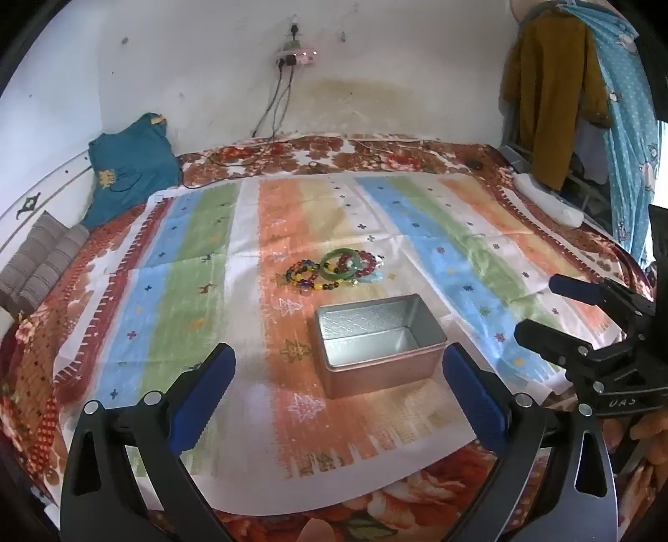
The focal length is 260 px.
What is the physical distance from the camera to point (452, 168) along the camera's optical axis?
3.208 feet

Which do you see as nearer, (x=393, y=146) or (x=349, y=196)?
(x=349, y=196)

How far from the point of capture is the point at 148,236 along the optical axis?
20.75 inches

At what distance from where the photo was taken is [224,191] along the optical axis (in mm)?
699

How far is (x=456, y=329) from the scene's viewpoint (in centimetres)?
34.8

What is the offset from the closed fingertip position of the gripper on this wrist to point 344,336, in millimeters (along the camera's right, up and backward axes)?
(8, -49, -214)

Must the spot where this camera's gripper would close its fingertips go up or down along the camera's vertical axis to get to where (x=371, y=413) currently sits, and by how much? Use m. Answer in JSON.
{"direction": "down", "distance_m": 0.123}

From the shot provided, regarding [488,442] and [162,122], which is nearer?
[488,442]

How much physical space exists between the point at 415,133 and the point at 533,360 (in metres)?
1.146

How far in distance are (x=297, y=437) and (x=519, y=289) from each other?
0.493 m

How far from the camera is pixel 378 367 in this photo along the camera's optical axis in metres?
0.253

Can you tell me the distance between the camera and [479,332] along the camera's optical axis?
35.7cm

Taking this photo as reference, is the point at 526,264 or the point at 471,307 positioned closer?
the point at 471,307

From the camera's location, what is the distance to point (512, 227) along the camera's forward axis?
666 mm

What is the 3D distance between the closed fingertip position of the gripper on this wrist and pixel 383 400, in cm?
19.0

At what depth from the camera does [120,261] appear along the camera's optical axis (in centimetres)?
44.7

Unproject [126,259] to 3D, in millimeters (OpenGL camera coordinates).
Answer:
(-501, 36, -451)

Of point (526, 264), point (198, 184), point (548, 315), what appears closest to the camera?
point (548, 315)

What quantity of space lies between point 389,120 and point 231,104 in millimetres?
723

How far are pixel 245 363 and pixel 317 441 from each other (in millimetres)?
135

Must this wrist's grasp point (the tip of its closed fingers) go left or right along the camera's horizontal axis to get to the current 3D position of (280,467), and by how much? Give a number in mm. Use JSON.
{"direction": "left", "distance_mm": 58}

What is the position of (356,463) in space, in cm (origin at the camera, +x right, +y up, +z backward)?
(1.8, -18.9, -20.6)

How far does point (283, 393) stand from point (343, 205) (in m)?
0.504

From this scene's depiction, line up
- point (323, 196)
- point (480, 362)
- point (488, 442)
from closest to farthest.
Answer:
point (488, 442), point (480, 362), point (323, 196)

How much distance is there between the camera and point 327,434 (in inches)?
9.36

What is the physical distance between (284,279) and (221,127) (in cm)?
91.1

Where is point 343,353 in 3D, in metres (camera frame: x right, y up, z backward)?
(0.006, -0.103, -0.327)
